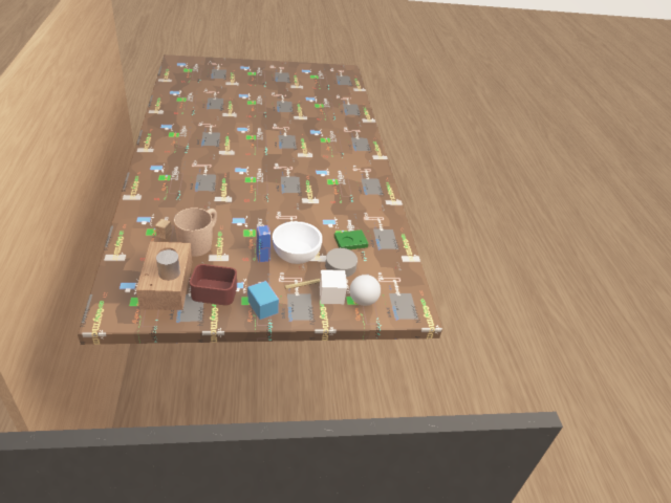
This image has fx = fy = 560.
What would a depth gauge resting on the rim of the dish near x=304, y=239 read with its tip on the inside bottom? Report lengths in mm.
38

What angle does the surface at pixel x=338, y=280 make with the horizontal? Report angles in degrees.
0

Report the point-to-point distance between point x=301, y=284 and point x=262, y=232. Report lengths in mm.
123

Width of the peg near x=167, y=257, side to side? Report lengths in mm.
37

